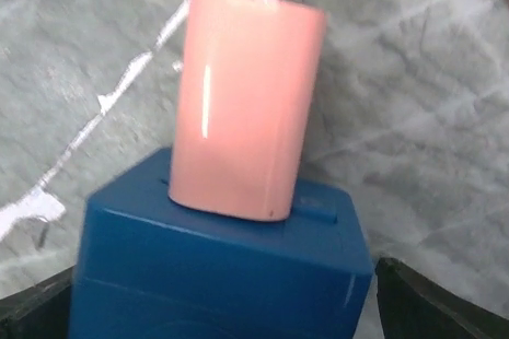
1. If the fingertips moved straight toward the pink plug and could travel 0.04 meters, would they reach it?
No.
2. The blue cube socket doesn't move. Which direction in the frame, up or down, does the pink plug have to travel to reach it?
Down.
